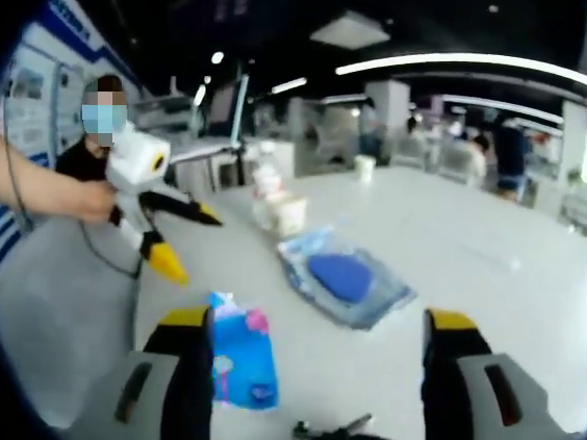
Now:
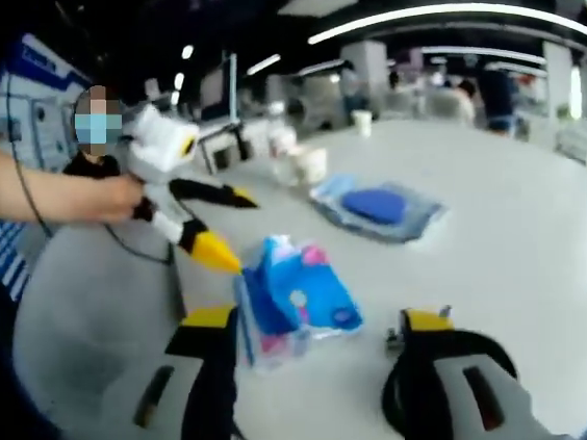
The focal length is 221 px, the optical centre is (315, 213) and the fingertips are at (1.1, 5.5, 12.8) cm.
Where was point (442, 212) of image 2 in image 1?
[409, 300]
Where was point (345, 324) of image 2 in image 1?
[258, 401]
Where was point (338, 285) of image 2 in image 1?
[269, 359]
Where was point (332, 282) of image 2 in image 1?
[265, 354]
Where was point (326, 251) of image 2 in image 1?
[269, 319]
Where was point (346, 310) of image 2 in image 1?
[266, 387]
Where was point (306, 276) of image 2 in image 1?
[243, 340]
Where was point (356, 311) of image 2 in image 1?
[276, 391]
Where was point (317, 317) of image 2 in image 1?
[235, 387]
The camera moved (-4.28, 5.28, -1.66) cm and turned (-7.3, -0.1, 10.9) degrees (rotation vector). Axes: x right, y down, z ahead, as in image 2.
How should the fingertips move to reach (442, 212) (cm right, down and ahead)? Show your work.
In image 1: (409, 300)
Lens distortion: too large to triangulate
Estimated depth ~ 26.5 cm
Right of the camera ~ 17.4 cm
Down from the camera ~ -0.1 cm
Offset = (right, down, depth) - fingertips = (17.4, -0.1, 26.5) - (1.1, 5.5, 12.8) = (16.3, -5.6, 13.7) cm
If I closed now, would that point be between the fingertips? no
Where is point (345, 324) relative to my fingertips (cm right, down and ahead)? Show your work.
In image 1: (258, 401)
Lens distortion: too large to triangulate
Estimated depth ~ 16.4 cm
Right of the camera ~ 2.5 cm
Down from the camera ~ 9.1 cm
Offset = (right, down, depth) - fingertips = (2.5, 9.1, 16.4) - (1.1, 5.5, 12.8) = (1.4, 3.6, 3.6) cm
If I closed now, would that point be between the fingertips? no
